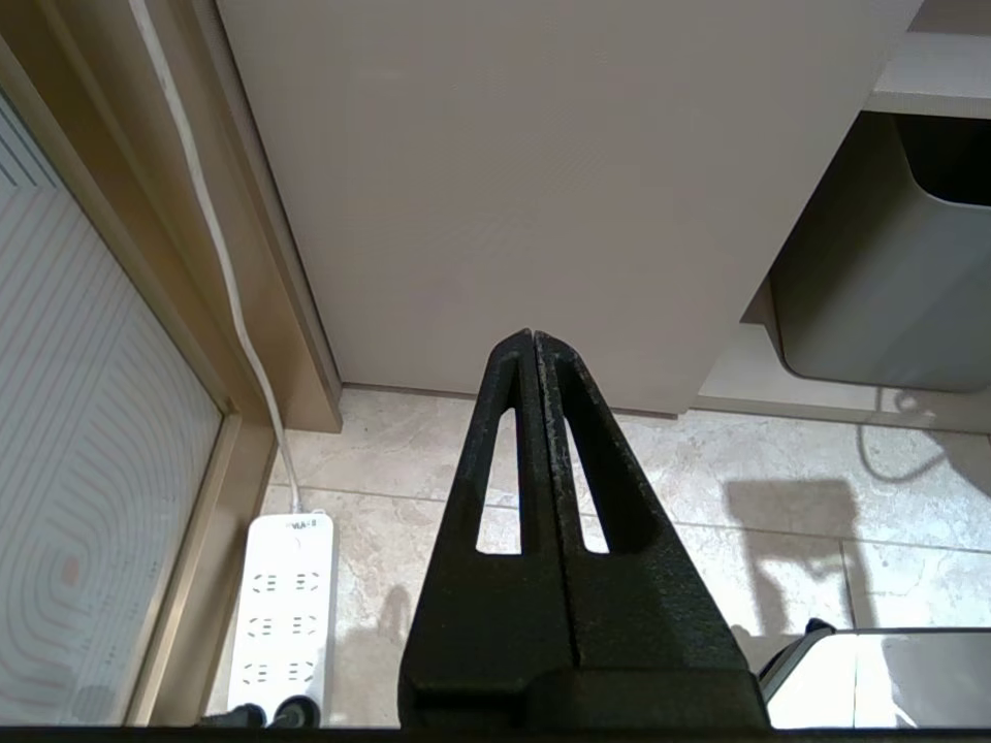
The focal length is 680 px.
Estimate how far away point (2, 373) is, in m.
0.383
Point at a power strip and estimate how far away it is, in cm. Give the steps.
Position in the image: (289, 574)
Edge pixels: (238, 614), (332, 621)
Size in pixels = √((332 - 238)² + (621 - 614)²) = 94 px
Actual size ≈ 9.5 cm
Depth = focal length · actual size / size in pixels = 680 · 9.5 / 94 = 68.7 cm
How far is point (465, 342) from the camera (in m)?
0.708
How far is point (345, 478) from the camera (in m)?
0.775
